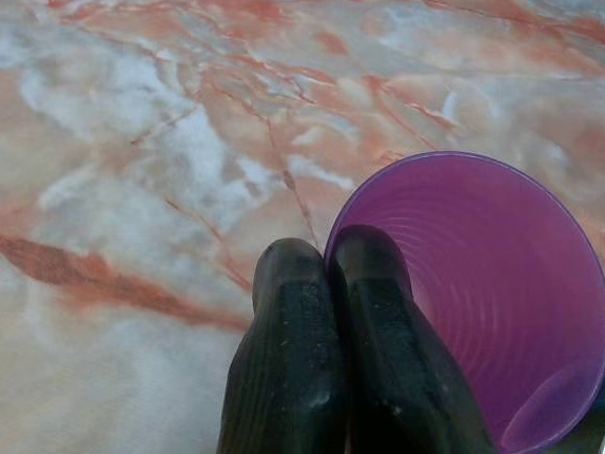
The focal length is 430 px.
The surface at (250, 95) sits 25.7 cm from the camera.
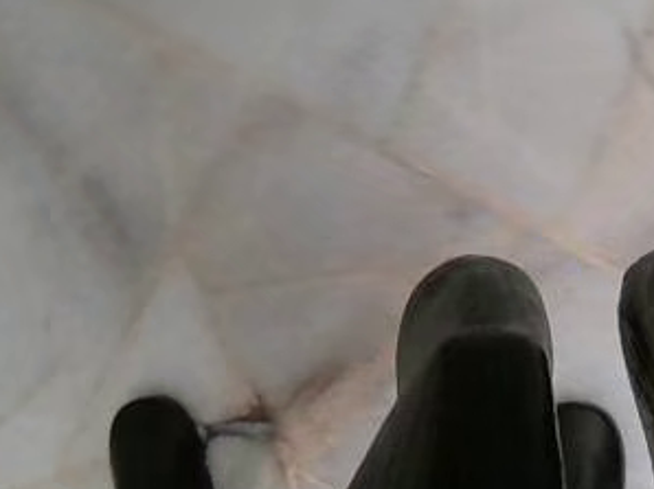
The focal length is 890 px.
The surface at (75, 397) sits 70.5 cm from the camera.
